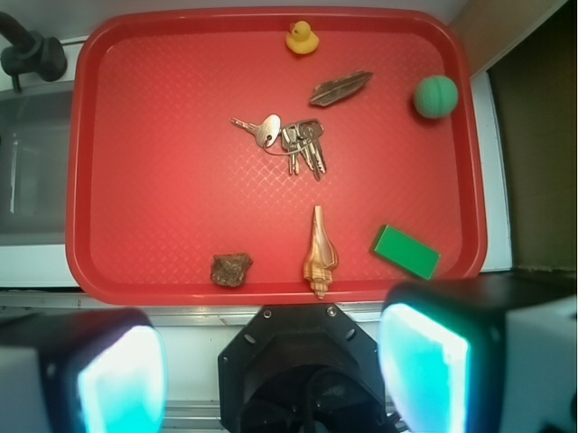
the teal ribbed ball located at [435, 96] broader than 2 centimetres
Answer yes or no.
Yes
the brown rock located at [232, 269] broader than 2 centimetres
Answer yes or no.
Yes
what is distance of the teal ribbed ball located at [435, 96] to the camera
Approximately 28.5 centimetres
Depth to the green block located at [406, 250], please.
Approximately 28.1 centimetres
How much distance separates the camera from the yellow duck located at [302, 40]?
Approximately 29.9 centimetres
